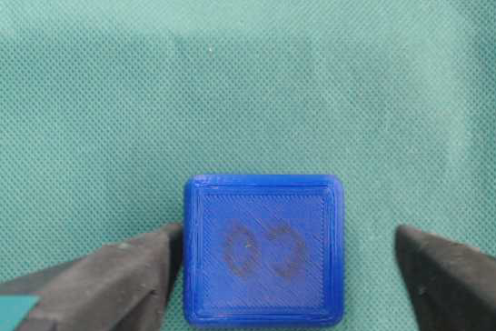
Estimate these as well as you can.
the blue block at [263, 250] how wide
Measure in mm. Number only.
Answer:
38
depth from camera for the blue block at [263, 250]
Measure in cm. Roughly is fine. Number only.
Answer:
14
